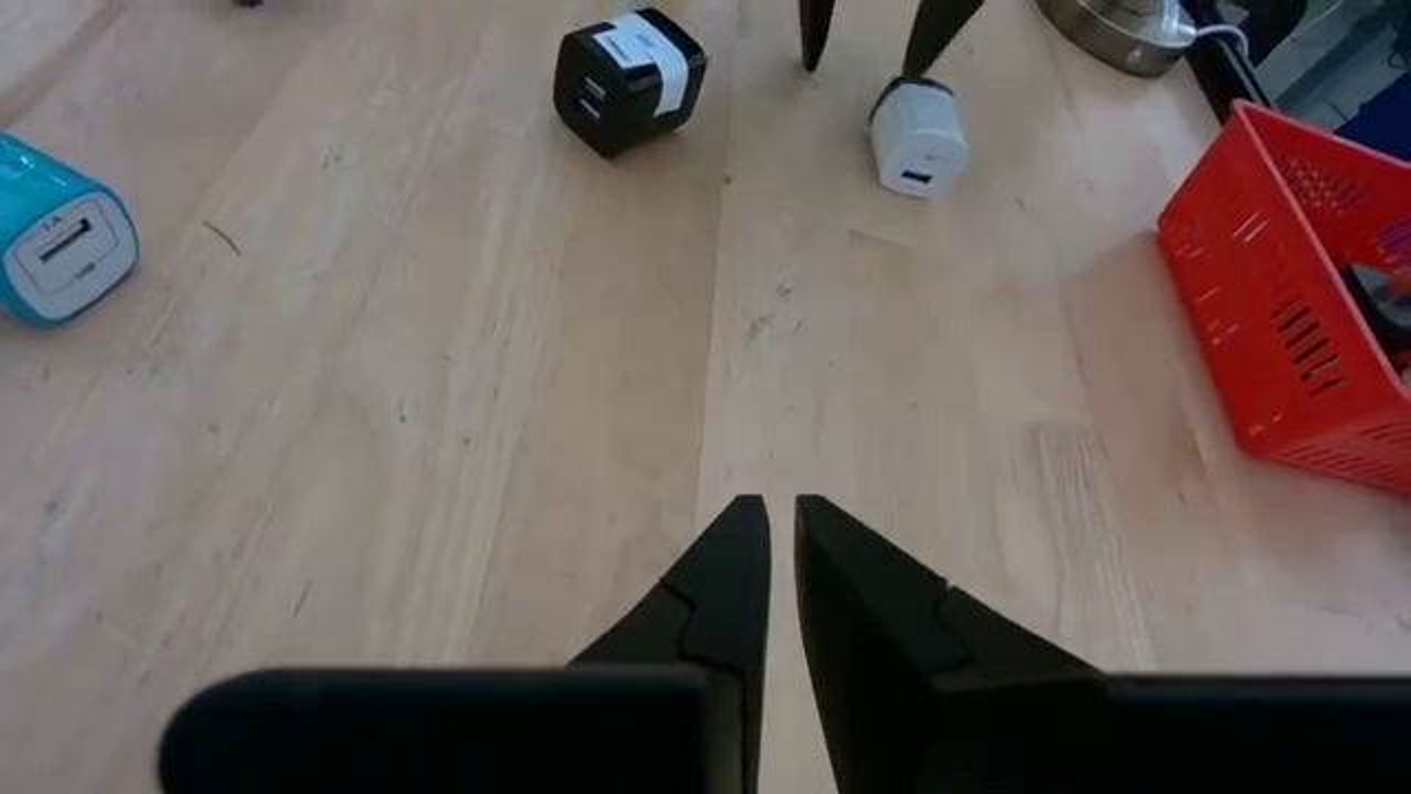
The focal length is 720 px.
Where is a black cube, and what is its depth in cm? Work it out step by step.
Position in the image: (629, 76)
Edges: (559, 109), (700, 47)
Size in pixels = sqrt((700 - 559)^2 + (109 - 47)^2) = 154 px
Real size: about 5.1 cm
Depth = focal length * real size / size in pixels = 720 * 5.1 / 154 = 23.8 cm
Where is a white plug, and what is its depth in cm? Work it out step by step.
Position in the image: (918, 133)
Edges: (907, 78), (930, 195)
Size in pixels = sqrt((930 - 907)^2 + (195 - 78)^2) = 119 px
Real size: about 4.8 cm
Depth = focal length * real size / size in pixels = 720 * 4.8 / 119 = 29.0 cm
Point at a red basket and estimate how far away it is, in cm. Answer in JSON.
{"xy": [1290, 201], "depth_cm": 25.6}
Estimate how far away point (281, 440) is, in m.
0.160
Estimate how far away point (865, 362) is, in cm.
22.9
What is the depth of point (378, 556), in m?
0.154
